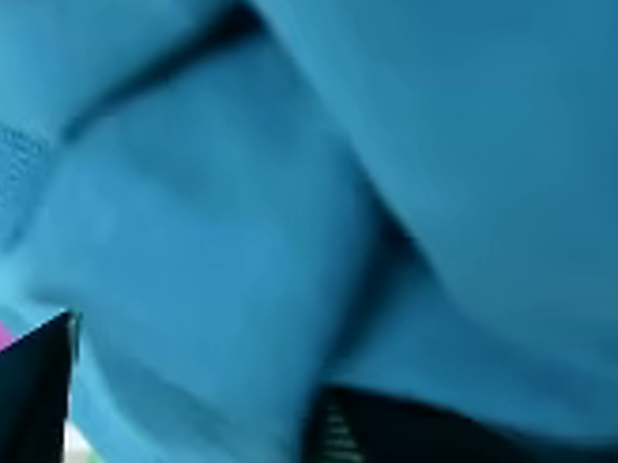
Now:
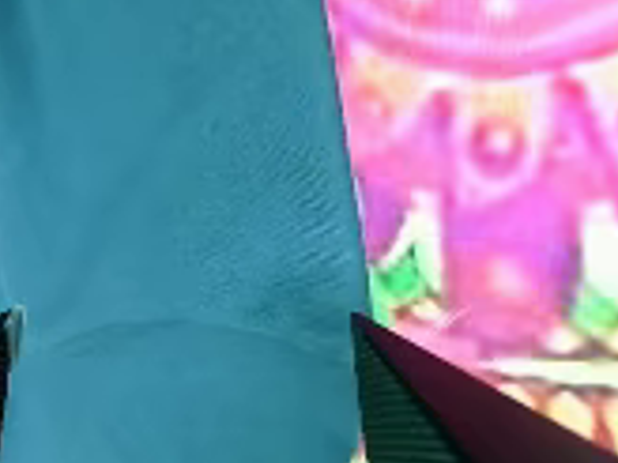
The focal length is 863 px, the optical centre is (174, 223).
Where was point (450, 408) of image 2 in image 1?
on the gripper
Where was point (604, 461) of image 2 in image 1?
on the gripper
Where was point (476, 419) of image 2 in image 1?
on the gripper
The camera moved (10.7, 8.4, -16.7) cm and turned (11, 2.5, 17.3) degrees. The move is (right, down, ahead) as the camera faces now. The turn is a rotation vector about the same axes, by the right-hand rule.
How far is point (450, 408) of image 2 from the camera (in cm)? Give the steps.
Match in image 1: it moves with the camera, so can't triangulate
Depth: about 14.7 cm
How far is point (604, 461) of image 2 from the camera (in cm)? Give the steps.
Match in image 1: it moves with the camera, so can't triangulate
Depth: about 12.9 cm
